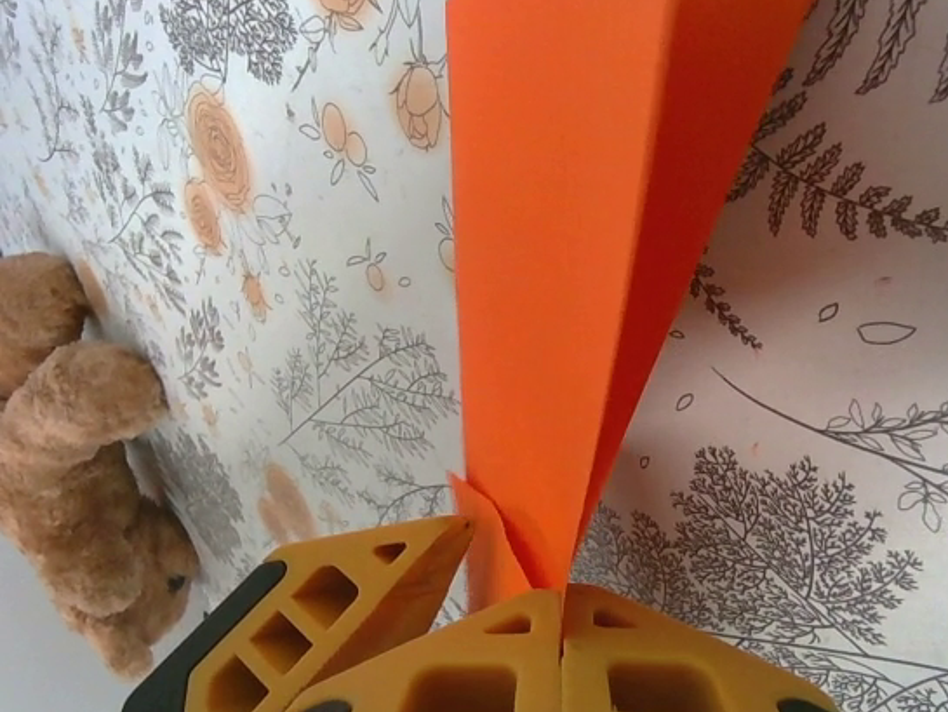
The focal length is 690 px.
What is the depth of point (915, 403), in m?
0.11
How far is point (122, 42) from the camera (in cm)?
25.6
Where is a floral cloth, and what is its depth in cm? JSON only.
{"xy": [860, 488], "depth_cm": 12.2}
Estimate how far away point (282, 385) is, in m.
0.28
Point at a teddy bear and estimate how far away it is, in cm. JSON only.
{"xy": [113, 557], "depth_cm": 44.7}
